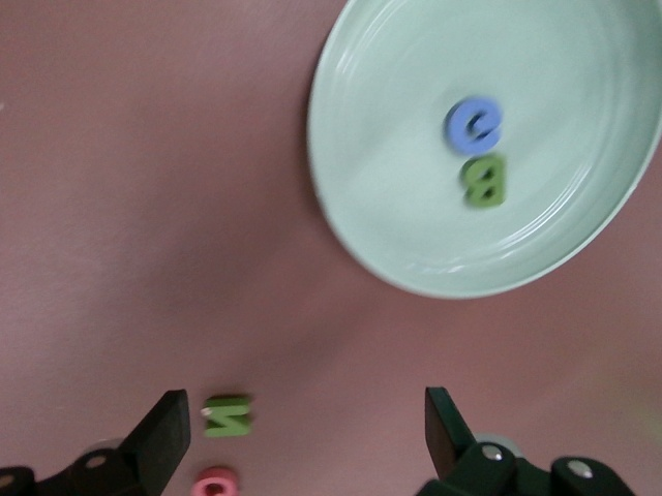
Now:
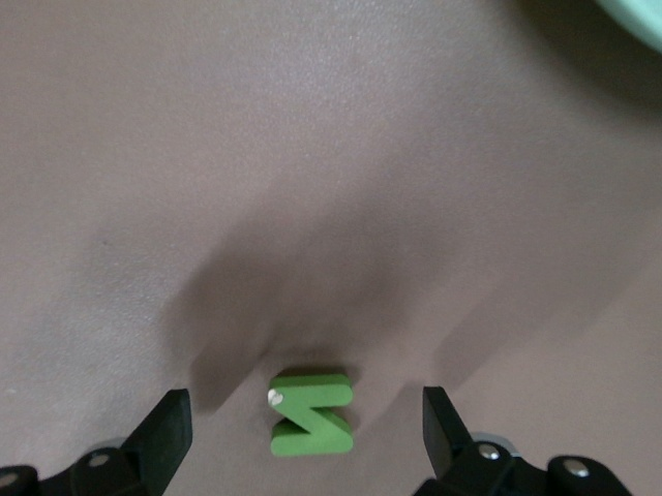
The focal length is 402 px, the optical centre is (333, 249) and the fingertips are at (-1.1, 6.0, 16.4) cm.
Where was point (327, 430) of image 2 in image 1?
[235, 425]
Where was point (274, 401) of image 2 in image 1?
[206, 413]
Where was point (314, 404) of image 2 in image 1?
[228, 414]
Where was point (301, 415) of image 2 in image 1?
[221, 419]
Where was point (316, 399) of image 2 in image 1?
[228, 412]
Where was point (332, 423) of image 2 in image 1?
[238, 421]
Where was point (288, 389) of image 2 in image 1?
[213, 407]
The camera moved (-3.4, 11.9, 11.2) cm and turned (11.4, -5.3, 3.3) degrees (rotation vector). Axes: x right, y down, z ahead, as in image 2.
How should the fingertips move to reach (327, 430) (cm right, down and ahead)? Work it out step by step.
Same point in image 1: (235, 425)
Lens distortion: small
Corrected for the turn = (235, 425) rotated by (-11.4, 5.3, -3.3) degrees = (278, 532)
Shift in y = 532 - 430 = 102 px
Pixels from centre = 532 - 249 = 283 px
Depth = (focal length * move down - pixels from centre * move ahead) / shift = (402 * 11.9 - 283 * 11.2) / 102 = (4783.8 - 3169.6) / 102 = 1614.2 / 102 = 15.8 cm
Right of the camera = (x - centre x) * depth / focal length = (327 - 333) * 15.8 / 402 = -0.2 cm
Down from the camera = (y - centre y) * depth / focal length = (430 - 249) * 15.8 / 402 = 7.1 cm
From the fingertips = (right, down, depth) - fingertips = (-0.2, 7.1, 15.8) - (-1.1, 6.0, 16.4) = (0.9, 1.1, -0.6) cm
Would the fingertips close on that exact spot? maybe
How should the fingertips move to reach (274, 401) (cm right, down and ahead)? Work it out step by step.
Same point in image 1: (206, 413)
Lens distortion: small
Corrected for the turn = (206, 413) rotated by (-11.4, 5.3, -3.3) degrees = (247, 517)
Shift in y = 517 - 401 = 116 px
Pixels from centre = 517 - 249 = 268 px
Depth = (focal length * move down - pixels from centre * move ahead) / shift = (402 * 11.9 - 268 * 11.2) / 116 = (4783.8 - 3001.6) / 116 = 1782.2 / 116 = 15.4 cm
Right of the camera = (x - centre x) * depth / focal length = (274 - 333) * 15.4 / 402 = -2.3 cm
Down from the camera = (y - centre y) * depth / focal length = (401 - 249) * 15.4 / 402 = 5.8 cm
From the fingertips = (right, down, depth) - fingertips = (-2.3, 5.8, 15.4) - (-1.1, 6.0, 16.4) = (-1.2, -0.2, -1.0) cm
Would the fingertips close on that exact spot? yes
